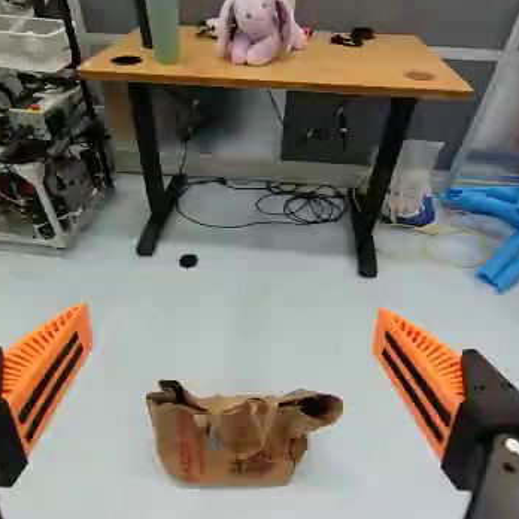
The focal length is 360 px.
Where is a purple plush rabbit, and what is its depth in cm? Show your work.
Pixel: (255, 23)
Endpoints: (217, 40), (292, 8)
Apparent span = √((292 − 217)² + (40 − 8)²) = 82 px
Physical span ≈ 24.1 cm
Distance = focal length × physical span / apparent span = 360 × 24.1 / 82 = 105.8 cm
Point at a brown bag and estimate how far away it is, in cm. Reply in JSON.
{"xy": [230, 440], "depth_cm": 73.5}
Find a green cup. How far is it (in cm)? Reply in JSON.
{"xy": [163, 26], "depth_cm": 95.9}
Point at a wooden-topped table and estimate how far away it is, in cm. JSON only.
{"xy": [343, 67], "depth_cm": 102.0}
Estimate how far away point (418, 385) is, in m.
0.139
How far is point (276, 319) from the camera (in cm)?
120.2
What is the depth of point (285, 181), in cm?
185.0
